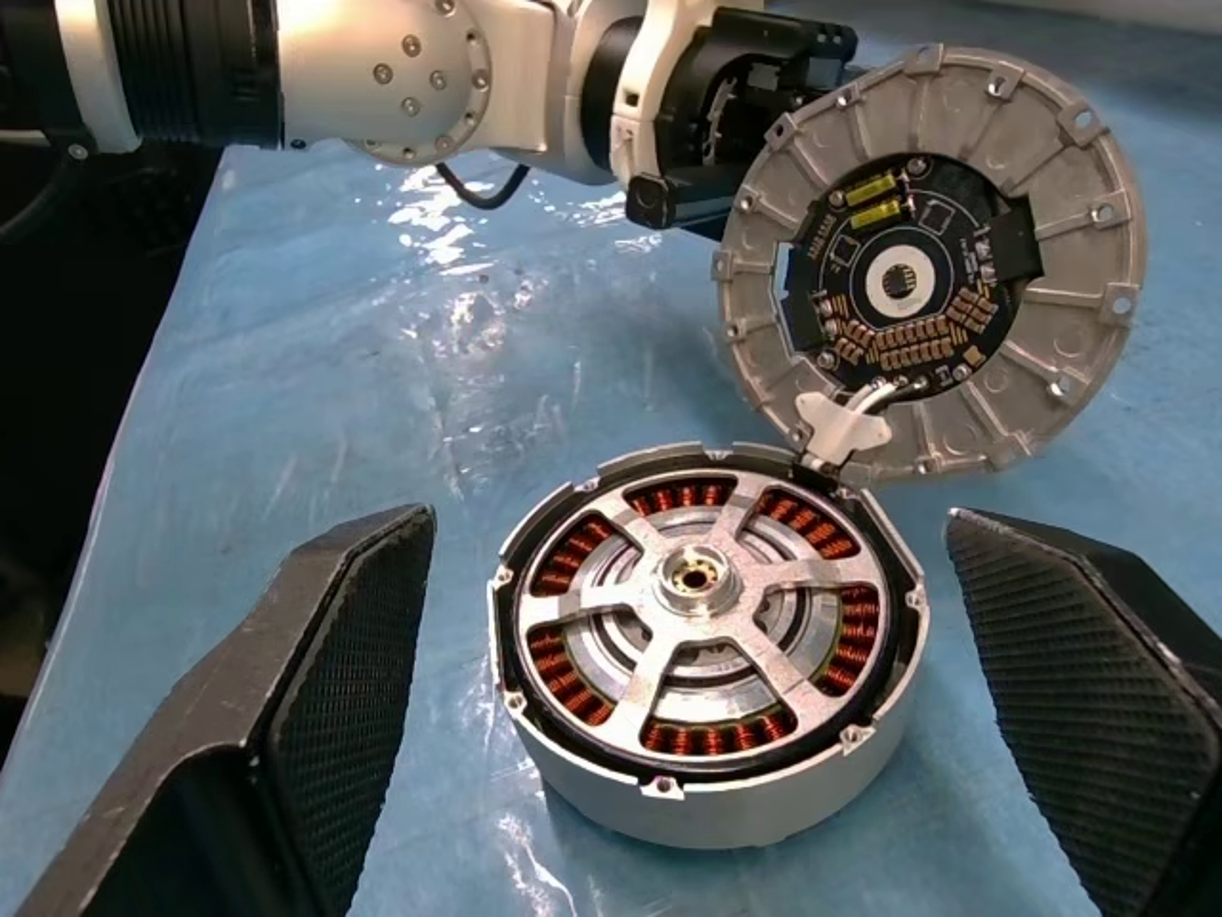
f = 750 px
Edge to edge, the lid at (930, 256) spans 9 centimeters.
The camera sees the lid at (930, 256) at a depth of 15 centimeters.
